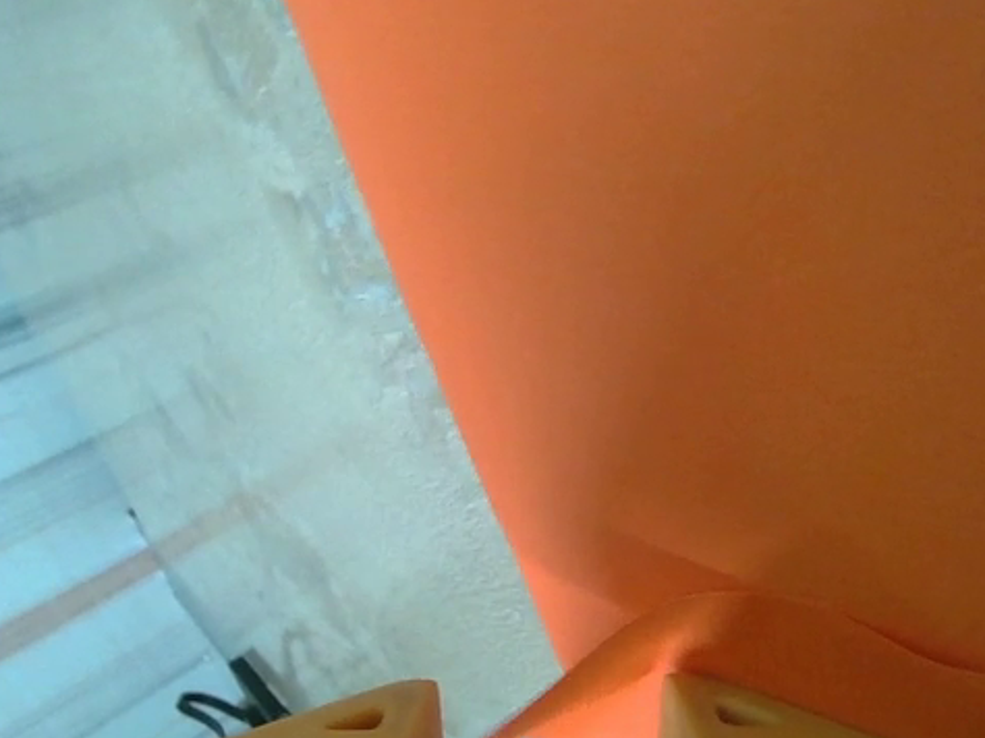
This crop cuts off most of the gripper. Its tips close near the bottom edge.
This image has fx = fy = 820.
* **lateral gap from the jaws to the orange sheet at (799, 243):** Right: 1.7 cm
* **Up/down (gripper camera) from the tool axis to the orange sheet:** Up
